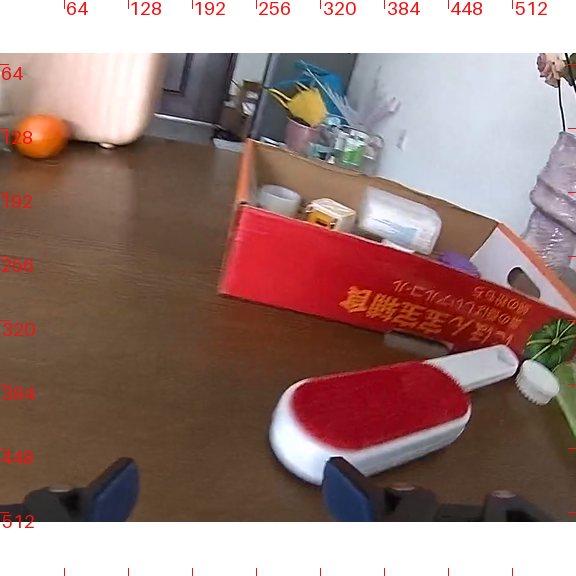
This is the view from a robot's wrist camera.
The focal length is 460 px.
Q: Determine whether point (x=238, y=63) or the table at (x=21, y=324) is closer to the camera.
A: The table at (x=21, y=324) is in front.
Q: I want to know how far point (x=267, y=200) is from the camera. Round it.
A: Roughly 48 cm from the viewpoint.
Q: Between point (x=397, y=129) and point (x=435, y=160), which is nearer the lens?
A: That would be point (x=435, y=160).
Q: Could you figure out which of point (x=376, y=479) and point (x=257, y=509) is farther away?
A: Farther: point (x=376, y=479)
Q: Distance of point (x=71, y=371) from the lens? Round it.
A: 22 cm or so.
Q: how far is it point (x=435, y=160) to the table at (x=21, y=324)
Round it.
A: I'd say 168 cm.
